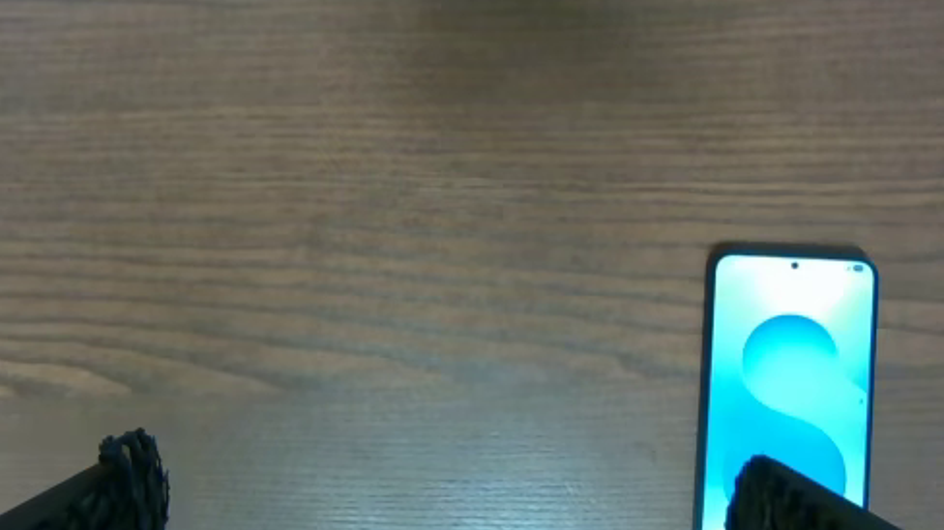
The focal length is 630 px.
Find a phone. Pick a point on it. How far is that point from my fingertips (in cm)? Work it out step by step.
Where the fingertips would meet: pixel (438, 496), depth: about 9.5 cm
Phone: pixel (786, 391), depth: about 28.9 cm
Forward = object depth - fingertip depth = 28.9 - 9.5 = 19.4 cm
Right of the fingertips: about 15.9 cm
Down from the fingertips: about 2.1 cm
Total distance = sqrt(forward^2 + right^2 + down^2) = sqrt(19.4^2 + 15.9^2 + 2.1^2) = 25.2 cm
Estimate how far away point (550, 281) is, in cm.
30.5
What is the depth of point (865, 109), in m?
0.299
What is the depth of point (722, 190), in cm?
30.2
